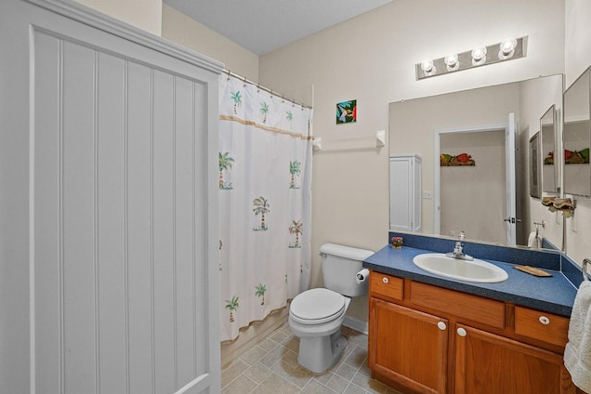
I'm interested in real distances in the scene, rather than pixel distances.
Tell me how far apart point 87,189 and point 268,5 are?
2.13 meters

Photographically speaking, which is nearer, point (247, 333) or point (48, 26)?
point (48, 26)

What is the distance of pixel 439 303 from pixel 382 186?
3.35 feet

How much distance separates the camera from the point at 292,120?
2336mm

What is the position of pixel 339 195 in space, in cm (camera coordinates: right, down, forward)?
(42, -1, 241)

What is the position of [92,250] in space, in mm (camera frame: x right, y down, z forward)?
(-529, 139, 664)

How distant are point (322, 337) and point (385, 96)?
1955 millimetres

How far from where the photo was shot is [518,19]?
161 centimetres

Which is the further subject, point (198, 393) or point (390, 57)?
point (390, 57)

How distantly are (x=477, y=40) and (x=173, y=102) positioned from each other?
204 cm

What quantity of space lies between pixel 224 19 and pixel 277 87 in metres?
0.79

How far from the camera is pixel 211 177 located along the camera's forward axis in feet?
3.02

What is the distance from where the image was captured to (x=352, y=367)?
73.6 inches

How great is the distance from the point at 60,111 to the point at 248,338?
200cm

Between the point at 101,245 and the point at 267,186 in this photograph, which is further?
the point at 267,186

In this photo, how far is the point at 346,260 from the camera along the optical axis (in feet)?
7.10

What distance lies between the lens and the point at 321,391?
1.65m

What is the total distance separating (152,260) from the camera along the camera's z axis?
0.78 meters

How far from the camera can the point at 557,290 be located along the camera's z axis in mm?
1233

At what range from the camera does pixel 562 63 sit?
59.2 inches

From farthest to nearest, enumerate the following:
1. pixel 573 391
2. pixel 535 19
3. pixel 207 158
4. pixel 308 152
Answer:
pixel 308 152 > pixel 535 19 > pixel 573 391 > pixel 207 158

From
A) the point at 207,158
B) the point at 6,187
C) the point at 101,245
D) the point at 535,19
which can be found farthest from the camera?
the point at 535,19

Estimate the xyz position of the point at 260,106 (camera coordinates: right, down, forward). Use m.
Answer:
(-0.28, -0.72, 2.04)
